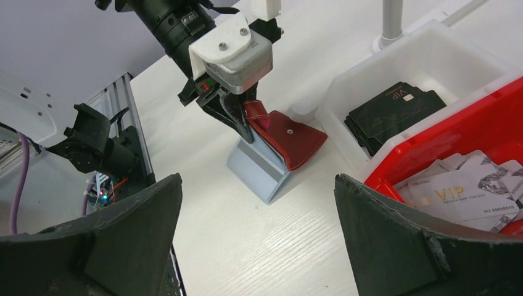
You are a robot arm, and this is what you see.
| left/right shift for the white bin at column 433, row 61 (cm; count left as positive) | -23 |
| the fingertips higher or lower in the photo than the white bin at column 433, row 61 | lower |
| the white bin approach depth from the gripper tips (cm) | 23 |
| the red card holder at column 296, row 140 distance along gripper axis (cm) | 18 |
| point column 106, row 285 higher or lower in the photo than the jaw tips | lower |
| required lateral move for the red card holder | right |
